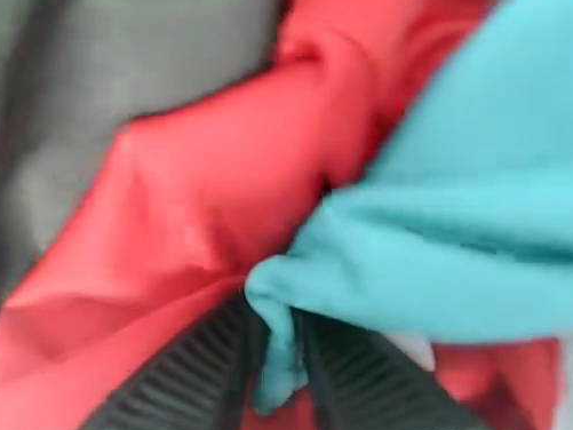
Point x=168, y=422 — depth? The camera is 3.3 inches from point x=168, y=422.
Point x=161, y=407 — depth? The camera is 3.4 inches from point x=161, y=407.
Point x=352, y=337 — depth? The camera is 4.3 inches from point x=352, y=337.
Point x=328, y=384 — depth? The camera is 3.7 inches from point x=328, y=384.
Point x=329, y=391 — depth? The camera is 3.6 inches from point x=329, y=391.
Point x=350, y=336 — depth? The camera is 4.3 inches from point x=350, y=336.
